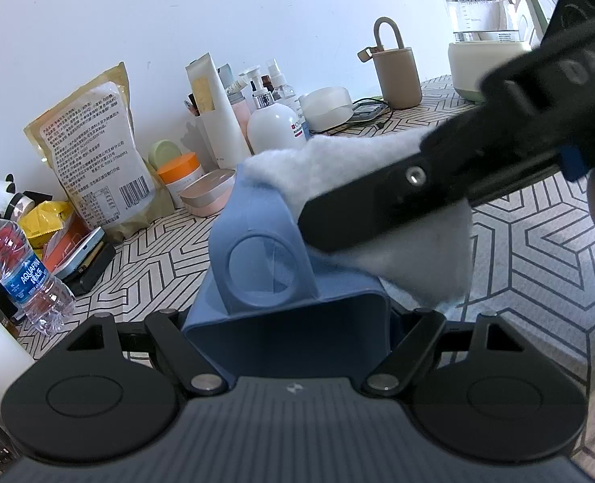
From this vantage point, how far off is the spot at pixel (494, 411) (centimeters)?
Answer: 4.4
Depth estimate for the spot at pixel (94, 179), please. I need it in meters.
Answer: 0.302
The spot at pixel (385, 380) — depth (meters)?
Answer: 0.063
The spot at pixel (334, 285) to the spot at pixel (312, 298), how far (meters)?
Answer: 0.009
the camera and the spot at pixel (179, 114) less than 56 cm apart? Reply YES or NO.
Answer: YES
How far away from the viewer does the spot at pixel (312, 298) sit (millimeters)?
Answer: 97
